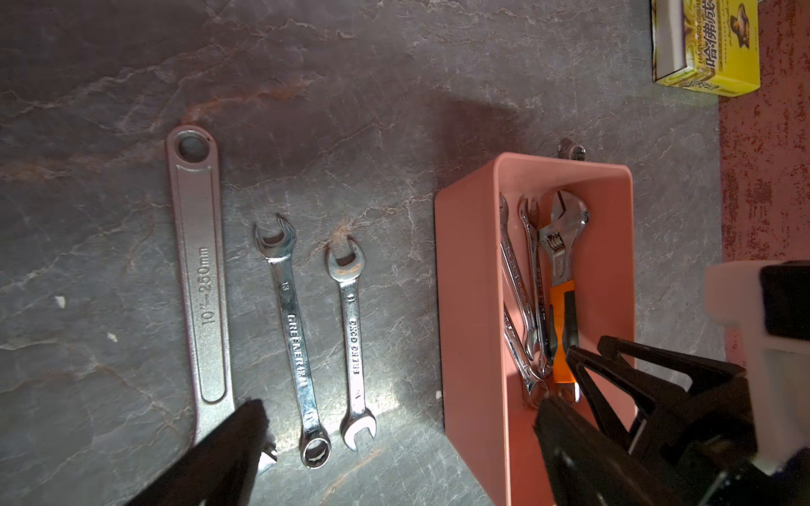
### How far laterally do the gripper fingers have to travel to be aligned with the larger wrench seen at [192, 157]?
0.130 meters left

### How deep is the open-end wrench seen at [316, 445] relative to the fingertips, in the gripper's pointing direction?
around 0.063 meters

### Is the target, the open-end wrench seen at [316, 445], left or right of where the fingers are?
left

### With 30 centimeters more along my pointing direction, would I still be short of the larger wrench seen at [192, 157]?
no

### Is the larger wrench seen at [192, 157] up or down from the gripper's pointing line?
up

